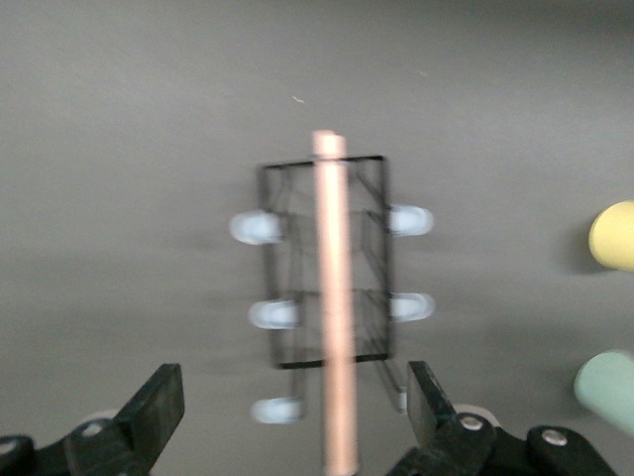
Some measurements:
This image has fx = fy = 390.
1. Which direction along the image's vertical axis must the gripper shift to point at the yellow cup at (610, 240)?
Shift up.
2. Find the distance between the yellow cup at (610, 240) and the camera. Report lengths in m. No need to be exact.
Maybe 0.40m.
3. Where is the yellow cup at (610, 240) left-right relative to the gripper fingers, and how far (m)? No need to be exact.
Just about 0.31m to the right.
